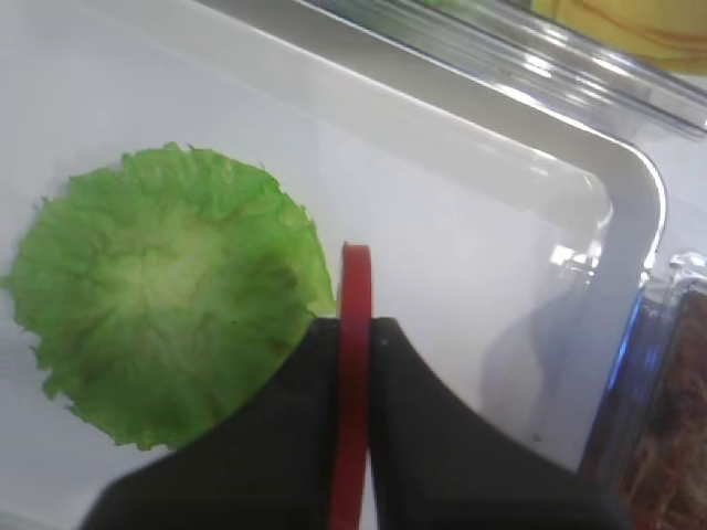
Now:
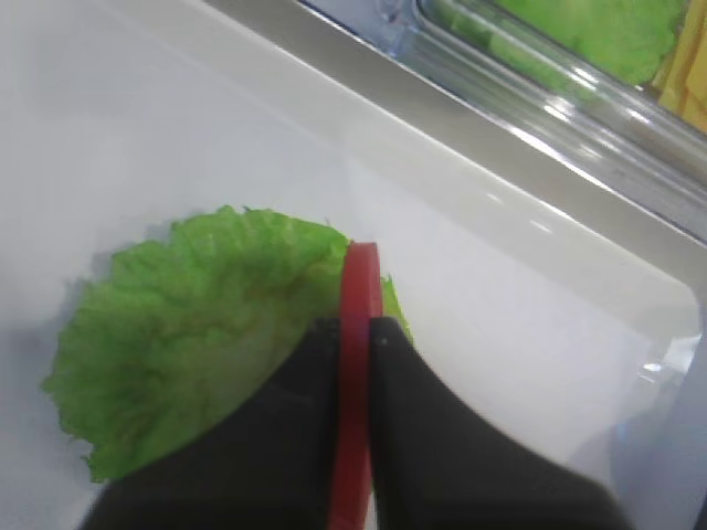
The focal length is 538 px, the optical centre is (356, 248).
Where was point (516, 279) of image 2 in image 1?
[432, 189]
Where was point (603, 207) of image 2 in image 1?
[501, 111]
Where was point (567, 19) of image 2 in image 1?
out of view
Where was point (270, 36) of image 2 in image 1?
out of view
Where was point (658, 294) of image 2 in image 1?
[569, 187]
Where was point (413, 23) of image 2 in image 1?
out of view
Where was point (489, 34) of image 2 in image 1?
out of view
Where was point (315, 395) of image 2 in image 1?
on the gripper
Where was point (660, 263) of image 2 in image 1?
[566, 158]
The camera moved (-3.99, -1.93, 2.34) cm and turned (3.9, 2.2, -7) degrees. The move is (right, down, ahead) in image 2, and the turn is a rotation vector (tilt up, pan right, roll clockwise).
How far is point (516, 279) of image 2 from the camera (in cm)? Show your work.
Same point in image 1: (432, 189)
Lens distortion: small
Corrected for the turn = (432, 189) rotated by (-3.9, -2.2, 7) degrees = (415, 234)
Shift in x = 415 - 516 = -101 px
Pixels from centre = 415 - 356 = 59 px
Depth = (focal length · move right - pixels from centre · move ahead) / shift = (538 · (-3.99) - 59 · 2.34) / (-101) = (-2146.62 - 138.06) / (-101) = -2284.68 / (-101) = 22.6 cm
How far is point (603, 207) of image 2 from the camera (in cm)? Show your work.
Same point in image 1: (501, 111)
Lens distortion: small
Corrected for the turn = (501, 111) rotated by (-3.9, -2.2, 7) degrees = (490, 167)
Shift in x = 490 - 603 = -113 px
Pixels from centre = 490 - 356 = 134 px
Depth = (focal length · move right - pixels from centre · move ahead) / shift = (538 · (-3.99) - 134 · 2.34) / (-113) = (-2146.62 - 313.56) / (-113) = -2460.18 / (-113) = 21.8 cm
